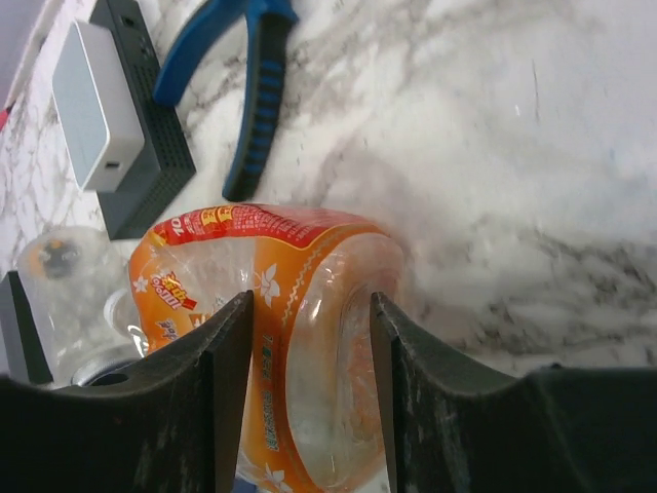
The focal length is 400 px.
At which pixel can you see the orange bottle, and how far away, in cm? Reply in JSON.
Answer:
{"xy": [309, 339], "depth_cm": 13.1}

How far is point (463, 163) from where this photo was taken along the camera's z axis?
15.4 centimetres

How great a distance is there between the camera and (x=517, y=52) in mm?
139

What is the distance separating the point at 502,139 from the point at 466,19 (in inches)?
1.90

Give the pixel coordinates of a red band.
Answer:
(257, 220)

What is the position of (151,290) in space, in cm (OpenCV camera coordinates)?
(-8.0, 1.8, 17.7)

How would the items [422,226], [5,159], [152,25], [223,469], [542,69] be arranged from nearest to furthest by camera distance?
[223,469]
[542,69]
[422,226]
[152,25]
[5,159]

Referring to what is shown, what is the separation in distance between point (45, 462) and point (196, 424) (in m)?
0.04

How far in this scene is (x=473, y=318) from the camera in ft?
0.51

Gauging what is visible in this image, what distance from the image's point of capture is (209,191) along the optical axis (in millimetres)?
263

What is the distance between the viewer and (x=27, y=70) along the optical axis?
0.51 metres

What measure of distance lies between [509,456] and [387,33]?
6.84 inches

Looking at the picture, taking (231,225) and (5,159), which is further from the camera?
(5,159)

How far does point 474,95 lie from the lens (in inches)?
5.89

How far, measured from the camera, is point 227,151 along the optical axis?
0.815 ft

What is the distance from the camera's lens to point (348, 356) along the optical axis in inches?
5.65

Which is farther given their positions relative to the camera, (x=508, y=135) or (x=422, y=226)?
(x=422, y=226)

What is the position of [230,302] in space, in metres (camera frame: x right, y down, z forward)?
(-0.032, 0.017, 0.129)

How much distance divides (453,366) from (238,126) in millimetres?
203
